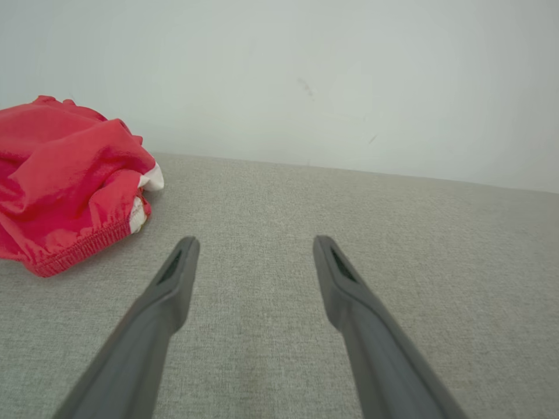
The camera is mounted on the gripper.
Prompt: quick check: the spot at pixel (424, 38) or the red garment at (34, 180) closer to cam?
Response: The red garment at (34, 180) is the nearer one.

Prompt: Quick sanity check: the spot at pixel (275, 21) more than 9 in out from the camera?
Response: yes

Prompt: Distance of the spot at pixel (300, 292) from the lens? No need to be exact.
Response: About 0.19 m from the camera.

